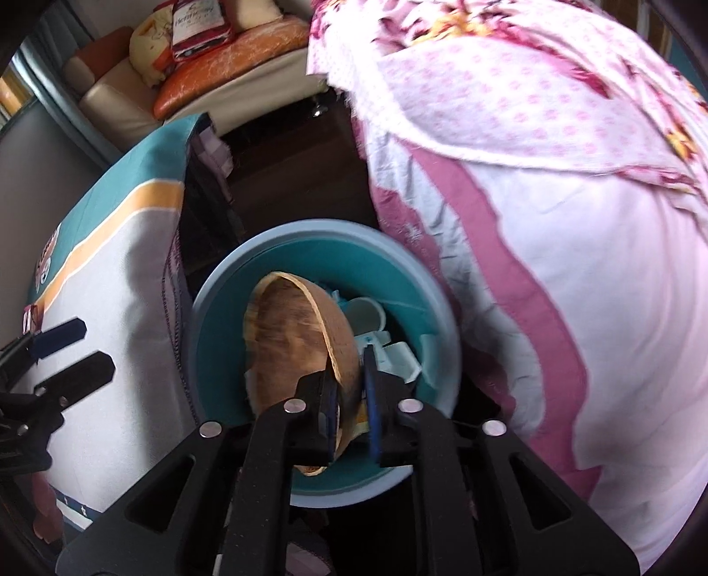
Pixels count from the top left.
<question>What's the z-distance of the round blue trash bin seen at (207, 310) from the camera in centimeters? Tell me briefly.</question>
<answer>22.9 cm, roughly.</answer>
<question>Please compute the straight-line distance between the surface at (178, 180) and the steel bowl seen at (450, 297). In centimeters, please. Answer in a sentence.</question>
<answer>I don't see a steel bowl.</answer>
<question>Find a brown wooden bowl. Give the pixel, then the depth in centimeters.</question>
<answer>(288, 336), 15.6 cm</answer>
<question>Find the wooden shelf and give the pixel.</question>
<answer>I can't answer that: there isn't a wooden shelf in the photo.</answer>
